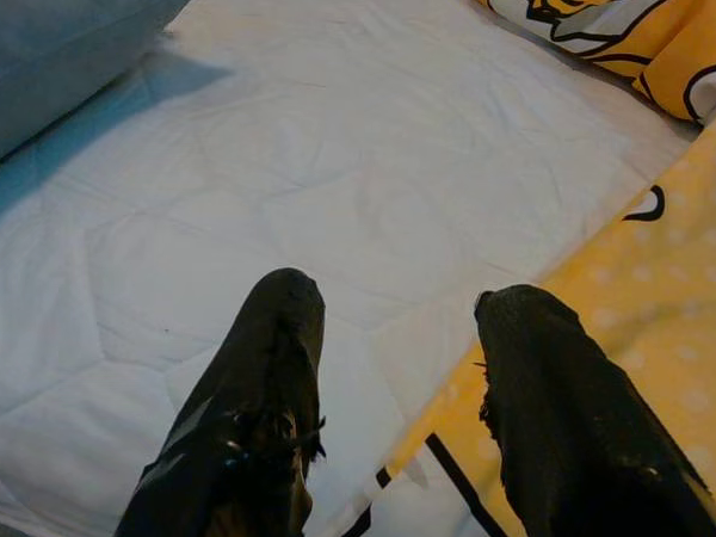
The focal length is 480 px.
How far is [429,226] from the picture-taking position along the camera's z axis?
1.045ft

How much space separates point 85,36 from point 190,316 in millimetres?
207

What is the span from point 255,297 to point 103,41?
13.08 inches

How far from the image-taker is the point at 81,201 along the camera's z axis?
32.1 centimetres

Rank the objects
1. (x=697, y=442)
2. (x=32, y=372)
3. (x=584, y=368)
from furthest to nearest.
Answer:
(x=32, y=372) → (x=697, y=442) → (x=584, y=368)

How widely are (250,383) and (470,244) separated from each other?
0.854ft

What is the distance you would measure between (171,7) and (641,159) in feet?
1.243

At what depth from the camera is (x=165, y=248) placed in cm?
30.0

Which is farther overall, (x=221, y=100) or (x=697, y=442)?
(x=221, y=100)

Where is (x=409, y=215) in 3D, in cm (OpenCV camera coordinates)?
(3.5, -3.5, 32.5)

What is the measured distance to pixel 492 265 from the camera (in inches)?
11.74

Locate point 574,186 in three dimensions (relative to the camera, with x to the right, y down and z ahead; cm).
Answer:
(15.6, -5.8, 34.7)

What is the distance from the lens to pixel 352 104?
0.407 m

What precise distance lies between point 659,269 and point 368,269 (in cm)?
16.0

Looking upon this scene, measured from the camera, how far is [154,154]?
35.4 cm

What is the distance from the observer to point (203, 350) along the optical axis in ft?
0.867

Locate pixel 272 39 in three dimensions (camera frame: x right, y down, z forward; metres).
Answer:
(-0.084, -0.225, 0.477)

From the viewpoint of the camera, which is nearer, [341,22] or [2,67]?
[2,67]

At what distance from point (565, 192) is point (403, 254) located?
0.133 m

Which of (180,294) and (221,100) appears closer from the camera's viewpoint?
(180,294)

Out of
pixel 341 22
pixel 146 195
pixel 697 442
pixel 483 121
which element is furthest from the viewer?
pixel 341 22

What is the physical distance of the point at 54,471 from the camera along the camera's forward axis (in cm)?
25.4

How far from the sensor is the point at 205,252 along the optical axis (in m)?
0.299
